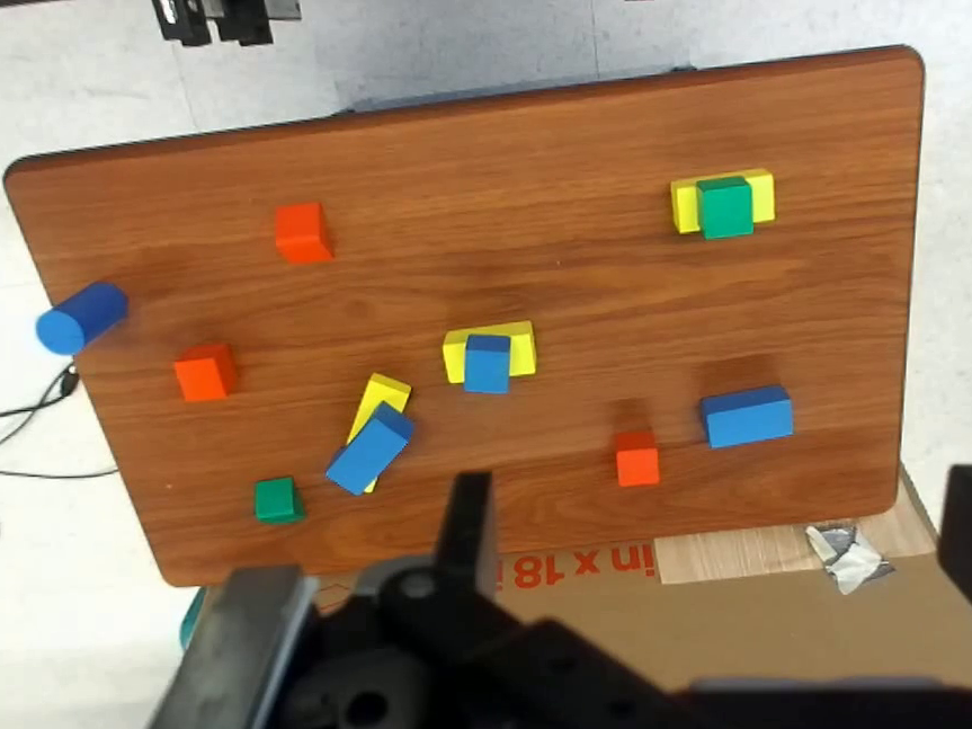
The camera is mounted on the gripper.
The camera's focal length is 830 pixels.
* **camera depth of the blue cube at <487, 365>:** 52.0 centimeters
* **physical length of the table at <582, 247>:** 58.6 centimeters
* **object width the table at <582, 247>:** 33.9 centimeters
